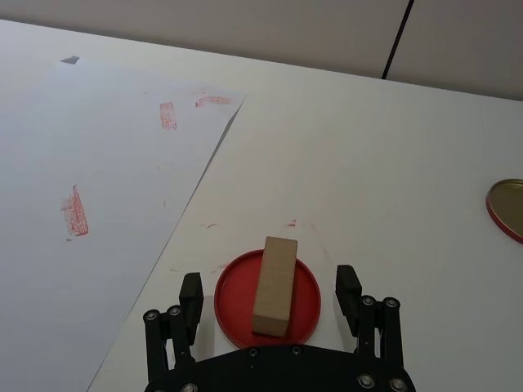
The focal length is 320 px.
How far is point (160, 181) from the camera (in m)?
0.26
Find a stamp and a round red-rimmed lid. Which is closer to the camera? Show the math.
Stamp: pixel (274, 284), depth ≈ 16.3 cm
Round red-rimmed lid: pixel (507, 208), depth ≈ 24.6 cm
Compare the depths: 16.3 < 24.6
Answer: stamp
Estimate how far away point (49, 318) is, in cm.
18.8
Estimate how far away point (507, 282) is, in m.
0.21
